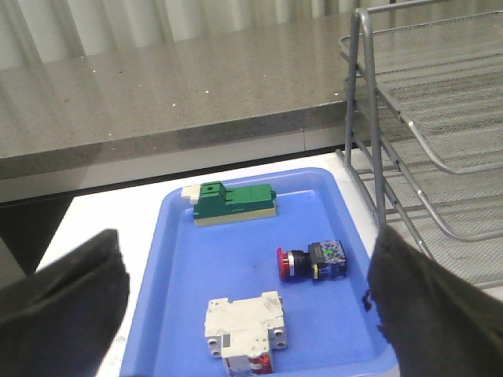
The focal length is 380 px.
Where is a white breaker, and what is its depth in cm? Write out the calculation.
Location: (244, 329)
Endpoints: (207, 340), (284, 330)
Span in pixels = √((284 - 207)² + (340 - 330)²) = 78 px
Actual span ≈ 7.3 cm
Depth = focal length · actual span / span in pixels = 380 · 7.3 / 78 = 35.6 cm
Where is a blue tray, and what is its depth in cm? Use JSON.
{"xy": [198, 265], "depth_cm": 49.5}
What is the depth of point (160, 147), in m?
0.65
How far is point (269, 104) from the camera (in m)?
0.67
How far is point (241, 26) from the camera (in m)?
1.20
